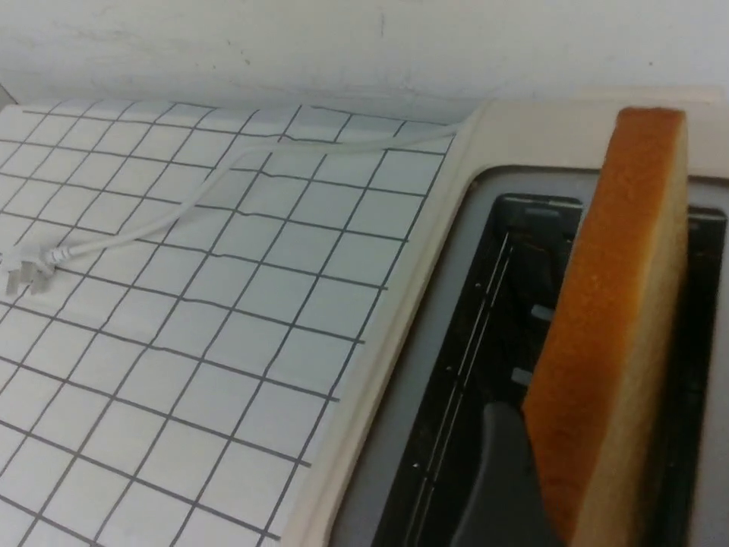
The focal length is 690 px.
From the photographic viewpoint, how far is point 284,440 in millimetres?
400

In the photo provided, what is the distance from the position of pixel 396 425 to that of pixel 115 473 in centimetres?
28.7

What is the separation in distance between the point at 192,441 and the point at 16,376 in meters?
0.174

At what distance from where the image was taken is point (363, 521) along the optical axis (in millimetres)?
184

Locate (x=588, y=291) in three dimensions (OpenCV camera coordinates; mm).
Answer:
(51, 4, 157)

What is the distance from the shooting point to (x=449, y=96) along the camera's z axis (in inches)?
20.82

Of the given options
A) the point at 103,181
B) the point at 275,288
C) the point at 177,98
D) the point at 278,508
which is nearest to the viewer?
the point at 278,508

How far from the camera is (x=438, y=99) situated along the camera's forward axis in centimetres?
53.6

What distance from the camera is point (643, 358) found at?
0.531ft

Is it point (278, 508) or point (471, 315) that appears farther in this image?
point (278, 508)

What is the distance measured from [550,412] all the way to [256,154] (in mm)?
468

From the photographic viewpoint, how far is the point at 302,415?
406 mm

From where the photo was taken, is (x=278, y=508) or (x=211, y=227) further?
(x=211, y=227)

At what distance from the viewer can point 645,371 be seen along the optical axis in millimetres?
166

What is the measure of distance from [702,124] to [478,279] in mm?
89

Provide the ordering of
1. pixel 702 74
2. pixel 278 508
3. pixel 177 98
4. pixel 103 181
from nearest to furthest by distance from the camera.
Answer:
pixel 278 508 < pixel 702 74 < pixel 103 181 < pixel 177 98

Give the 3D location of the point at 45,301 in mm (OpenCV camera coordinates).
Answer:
(-249, 22, 550)

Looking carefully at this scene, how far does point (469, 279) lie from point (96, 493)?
0.999ft

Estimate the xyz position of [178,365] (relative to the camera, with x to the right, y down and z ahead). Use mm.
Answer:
(-124, 61, 462)

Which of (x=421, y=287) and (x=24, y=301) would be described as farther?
(x=24, y=301)

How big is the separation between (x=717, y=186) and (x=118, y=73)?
2.038ft

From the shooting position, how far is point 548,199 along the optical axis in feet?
0.781

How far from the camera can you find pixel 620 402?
0.473ft
